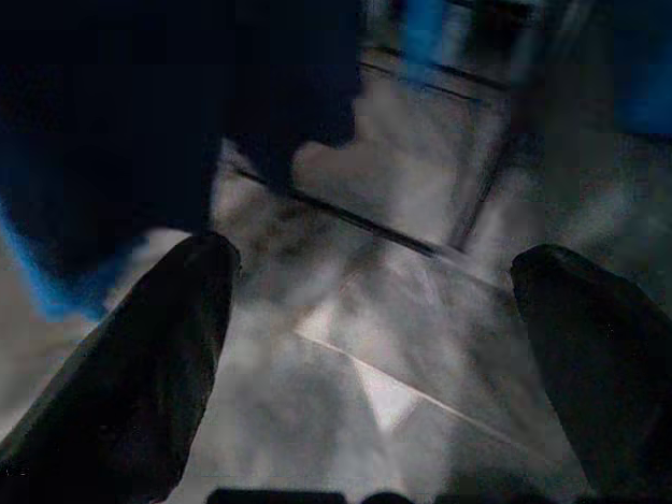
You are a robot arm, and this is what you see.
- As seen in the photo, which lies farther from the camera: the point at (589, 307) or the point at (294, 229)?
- The point at (294, 229) lies farther out.
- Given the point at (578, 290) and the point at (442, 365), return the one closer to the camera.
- The closer one is the point at (578, 290).
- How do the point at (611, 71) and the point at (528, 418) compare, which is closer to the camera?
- The point at (528, 418) is the nearer one.
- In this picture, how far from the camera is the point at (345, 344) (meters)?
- Approximately 0.789 meters.
